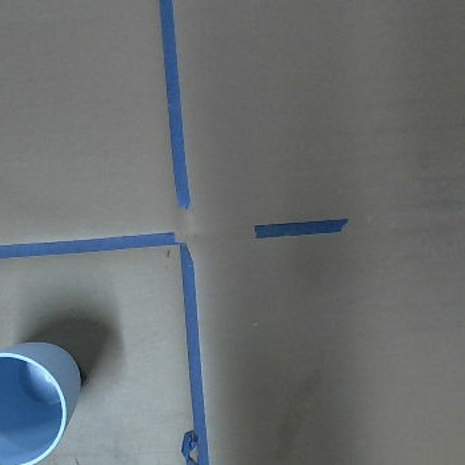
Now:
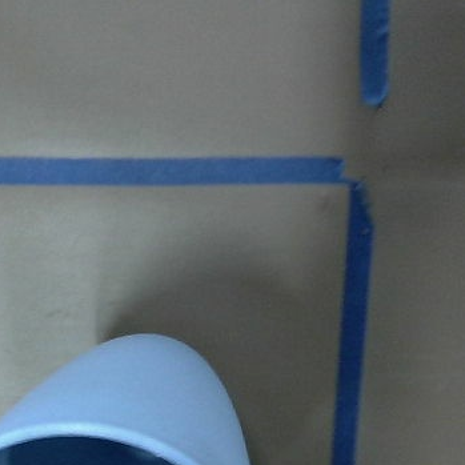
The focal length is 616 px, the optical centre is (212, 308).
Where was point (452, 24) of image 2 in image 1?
[215, 170]
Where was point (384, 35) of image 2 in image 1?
[185, 177]
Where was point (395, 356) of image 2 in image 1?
[213, 325]
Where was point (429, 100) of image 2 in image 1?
[210, 203]
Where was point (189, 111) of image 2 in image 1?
[101, 217]
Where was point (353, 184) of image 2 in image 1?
[181, 244]
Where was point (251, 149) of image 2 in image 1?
[131, 232]
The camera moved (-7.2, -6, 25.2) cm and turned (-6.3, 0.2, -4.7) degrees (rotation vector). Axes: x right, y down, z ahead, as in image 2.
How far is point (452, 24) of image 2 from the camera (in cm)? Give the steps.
In image 1: (215, 170)
Lens distortion: small
With the camera's turn undone = (215, 170) rotated by (6.3, -0.2, 4.7) degrees = (227, 98)
Disparity in x = 227 − 452 = -225 px
Pixels from centre = 227 − 212 = 15 px
Depth = (focal length × move right − pixels from centre × move ahead) ÷ disparity = (616 × (-7.2) − 15 × 25.2) ÷ (-225) = (-4435.2 − 378) ÷ (-225) = -4813.2 ÷ (-225) = 21.4 cm
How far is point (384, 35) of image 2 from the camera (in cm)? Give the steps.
In image 1: (185, 177)
Lens distortion: small
With the camera's turn undone = (185, 177) rotated by (6.3, -0.2, 4.7) degrees = (196, 102)
Disparity in x = 196 − 384 = -188 px
Pixels from centre = 196 − 212 = -16 px
Depth = (focal length × move right − pixels from centre × move ahead) ÷ disparity = (616 × (-7.2) − (-16) × 25.2) ÷ (-188) = (-4435.2 − (-403.2)) ÷ (-188) = -4032 ÷ (-188) = 21.4 cm
